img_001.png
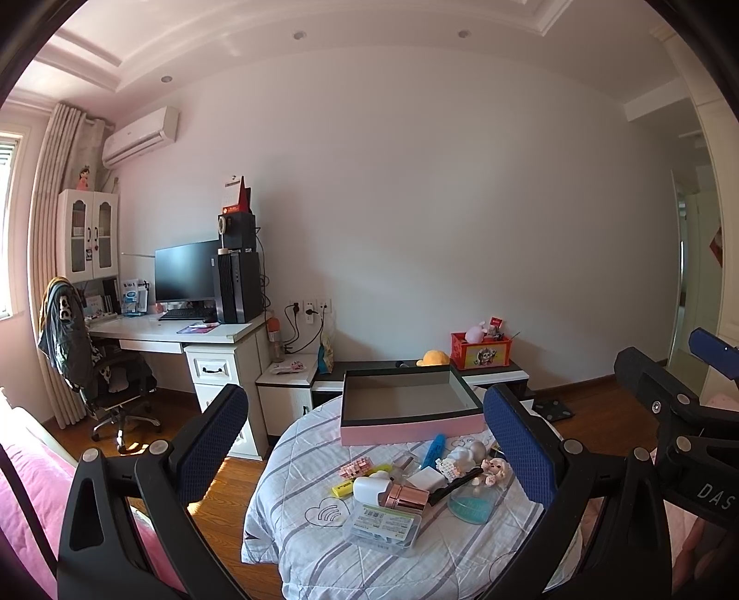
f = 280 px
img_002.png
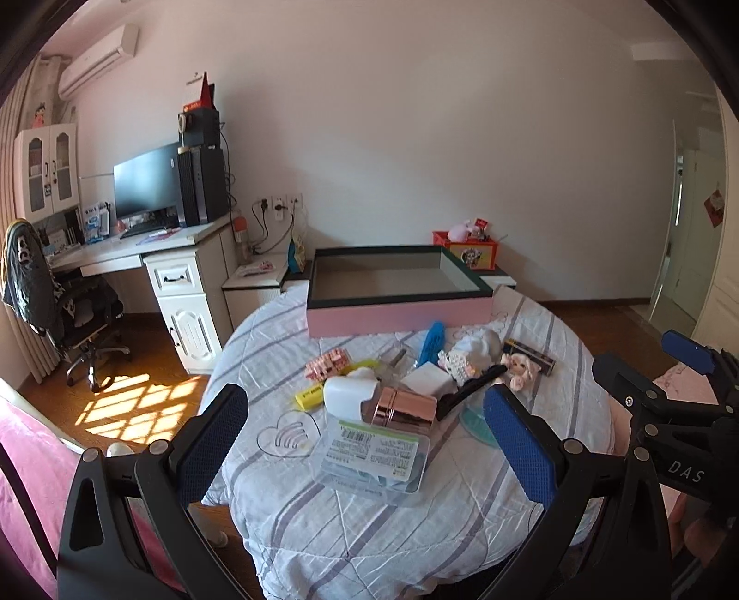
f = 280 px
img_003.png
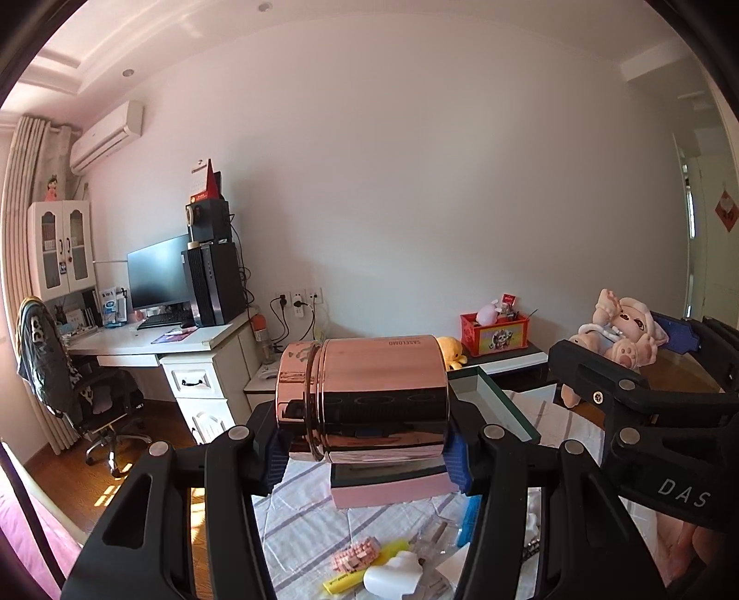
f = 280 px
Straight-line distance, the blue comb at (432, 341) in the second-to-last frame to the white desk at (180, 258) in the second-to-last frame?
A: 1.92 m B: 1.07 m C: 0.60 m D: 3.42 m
B
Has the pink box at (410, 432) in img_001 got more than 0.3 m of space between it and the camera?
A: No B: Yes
B
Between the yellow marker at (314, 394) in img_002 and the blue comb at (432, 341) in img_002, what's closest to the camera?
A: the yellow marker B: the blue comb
A
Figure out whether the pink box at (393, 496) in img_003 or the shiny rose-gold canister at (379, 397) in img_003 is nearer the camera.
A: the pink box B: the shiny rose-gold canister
B
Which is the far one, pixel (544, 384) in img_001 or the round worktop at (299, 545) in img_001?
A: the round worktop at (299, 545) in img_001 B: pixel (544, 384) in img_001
B
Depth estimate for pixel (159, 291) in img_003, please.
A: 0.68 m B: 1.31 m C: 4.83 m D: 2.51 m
B
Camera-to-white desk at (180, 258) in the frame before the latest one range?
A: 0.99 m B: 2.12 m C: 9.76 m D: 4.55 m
A
